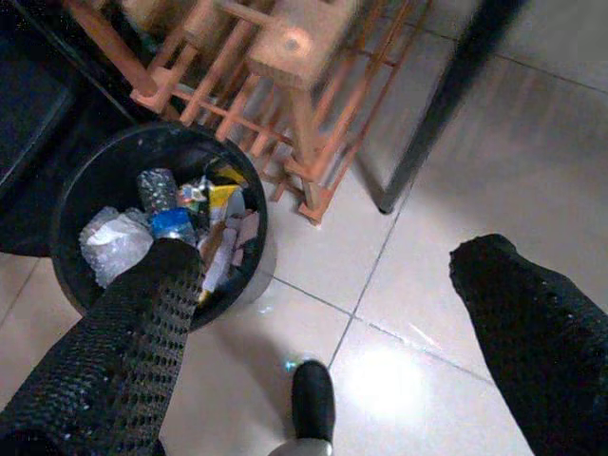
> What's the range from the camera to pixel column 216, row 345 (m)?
0.633 metres
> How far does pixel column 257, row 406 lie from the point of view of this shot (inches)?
24.2 inches
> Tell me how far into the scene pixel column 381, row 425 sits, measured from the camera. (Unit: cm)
59.5 centimetres
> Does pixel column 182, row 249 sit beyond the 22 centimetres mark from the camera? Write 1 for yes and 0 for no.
0
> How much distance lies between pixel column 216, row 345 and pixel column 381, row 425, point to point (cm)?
29.3 centimetres
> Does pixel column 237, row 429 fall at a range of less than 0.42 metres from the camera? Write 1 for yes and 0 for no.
0
